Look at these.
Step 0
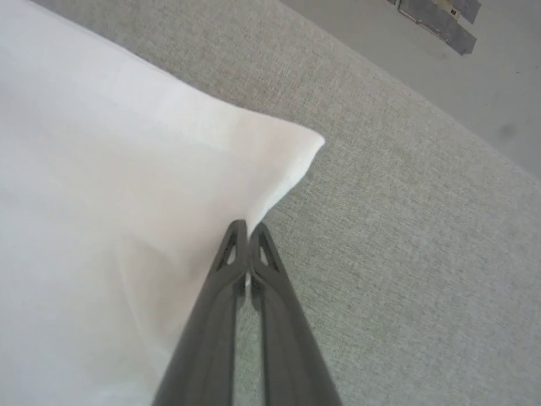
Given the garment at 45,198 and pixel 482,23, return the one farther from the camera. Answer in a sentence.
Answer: Pixel 482,23, it's more distant.
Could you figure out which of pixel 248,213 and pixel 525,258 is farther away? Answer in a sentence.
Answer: I'd go with pixel 525,258.
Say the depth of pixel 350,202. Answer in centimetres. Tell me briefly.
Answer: Approximately 12.7 centimeters.
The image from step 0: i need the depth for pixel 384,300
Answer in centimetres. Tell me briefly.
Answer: Roughly 13.0 centimeters.
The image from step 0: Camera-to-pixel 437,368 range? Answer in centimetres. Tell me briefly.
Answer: 13.8 centimeters from the camera.
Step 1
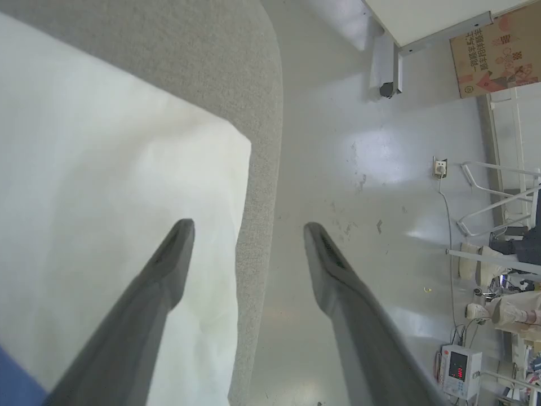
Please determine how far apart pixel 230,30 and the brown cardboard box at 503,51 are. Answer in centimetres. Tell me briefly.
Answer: Straight line: 225.9 centimeters.
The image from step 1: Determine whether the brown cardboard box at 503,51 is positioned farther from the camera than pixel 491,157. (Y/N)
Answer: N.
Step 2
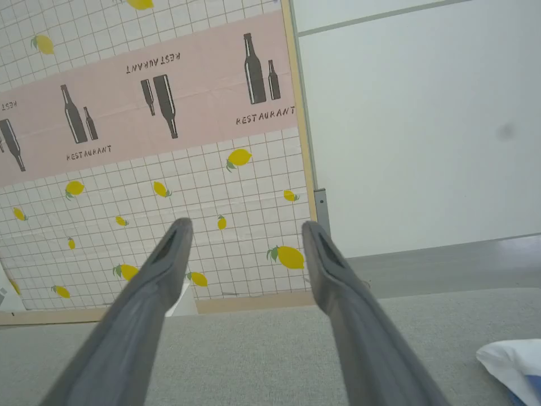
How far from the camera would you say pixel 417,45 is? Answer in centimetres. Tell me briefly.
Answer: Looks like 91.2 centimeters.
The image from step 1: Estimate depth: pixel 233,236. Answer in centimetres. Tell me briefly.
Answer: Roughly 20.0 centimeters from the viewpoint.
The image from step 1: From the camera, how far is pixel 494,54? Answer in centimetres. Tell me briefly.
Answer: 180.3 centimeters from the camera.
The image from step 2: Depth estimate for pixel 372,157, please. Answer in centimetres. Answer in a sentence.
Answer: I'd say 101.1 centimeters.
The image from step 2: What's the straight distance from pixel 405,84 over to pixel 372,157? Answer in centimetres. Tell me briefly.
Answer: Close to 25.0 centimeters.
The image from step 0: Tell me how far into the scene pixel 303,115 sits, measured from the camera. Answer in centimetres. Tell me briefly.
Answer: About 12.3 centimeters.
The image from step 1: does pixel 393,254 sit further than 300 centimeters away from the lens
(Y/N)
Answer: N.
